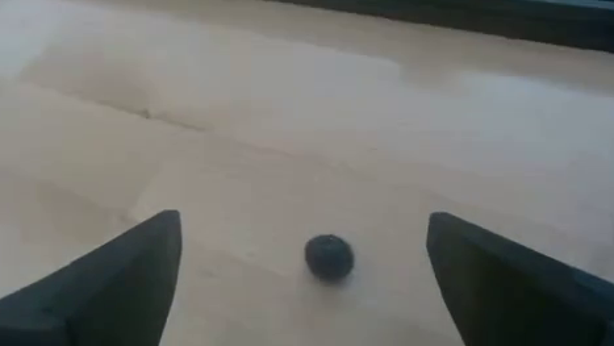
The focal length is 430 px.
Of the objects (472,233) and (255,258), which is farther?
(255,258)

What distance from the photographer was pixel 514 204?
0.15 m

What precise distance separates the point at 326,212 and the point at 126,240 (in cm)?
8.2

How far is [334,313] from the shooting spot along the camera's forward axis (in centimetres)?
13.2

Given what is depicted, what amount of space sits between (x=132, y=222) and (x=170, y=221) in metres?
0.07

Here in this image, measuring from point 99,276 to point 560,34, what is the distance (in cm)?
21.8

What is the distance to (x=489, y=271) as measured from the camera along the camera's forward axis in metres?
0.09

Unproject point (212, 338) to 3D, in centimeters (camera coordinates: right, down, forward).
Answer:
(-2.9, 5.0, 12.8)

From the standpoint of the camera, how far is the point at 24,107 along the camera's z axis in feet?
0.64

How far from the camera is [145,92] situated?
0.645 ft

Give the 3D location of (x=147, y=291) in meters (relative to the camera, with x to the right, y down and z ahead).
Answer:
(-0.031, 0.023, 0.082)

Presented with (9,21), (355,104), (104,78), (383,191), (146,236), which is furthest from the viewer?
(9,21)

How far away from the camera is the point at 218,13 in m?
0.23

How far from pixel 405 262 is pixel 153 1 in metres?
0.21

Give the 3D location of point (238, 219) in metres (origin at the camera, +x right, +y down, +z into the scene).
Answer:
(-0.025, 0.016, 0.153)

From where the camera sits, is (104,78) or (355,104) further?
(104,78)

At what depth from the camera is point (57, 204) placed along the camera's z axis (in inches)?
6.30

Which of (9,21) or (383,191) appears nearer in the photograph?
(383,191)

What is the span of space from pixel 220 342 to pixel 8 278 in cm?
8.1

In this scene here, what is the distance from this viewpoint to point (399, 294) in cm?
13.5

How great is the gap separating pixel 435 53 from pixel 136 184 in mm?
146

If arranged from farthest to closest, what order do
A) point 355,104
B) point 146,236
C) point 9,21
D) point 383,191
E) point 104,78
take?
1. point 9,21
2. point 104,78
3. point 355,104
4. point 383,191
5. point 146,236

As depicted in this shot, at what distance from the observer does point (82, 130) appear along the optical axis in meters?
0.18
